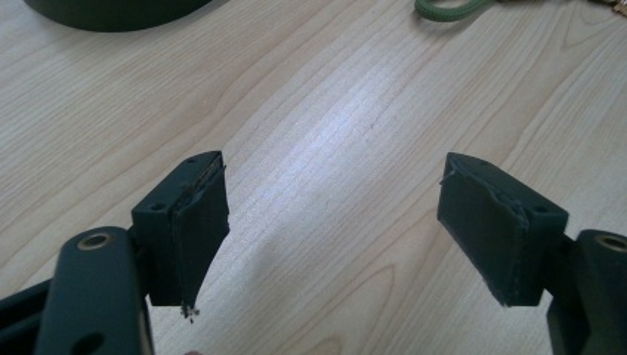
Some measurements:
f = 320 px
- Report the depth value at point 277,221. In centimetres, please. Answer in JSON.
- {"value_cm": 15.2}
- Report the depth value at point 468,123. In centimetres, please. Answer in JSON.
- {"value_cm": 17.6}
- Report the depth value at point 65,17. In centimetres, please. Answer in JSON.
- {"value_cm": 18.3}
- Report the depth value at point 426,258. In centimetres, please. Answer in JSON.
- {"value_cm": 14.9}
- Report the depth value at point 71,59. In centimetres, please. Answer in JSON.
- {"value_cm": 18.1}
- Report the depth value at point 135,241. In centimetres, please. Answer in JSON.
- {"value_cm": 7.1}
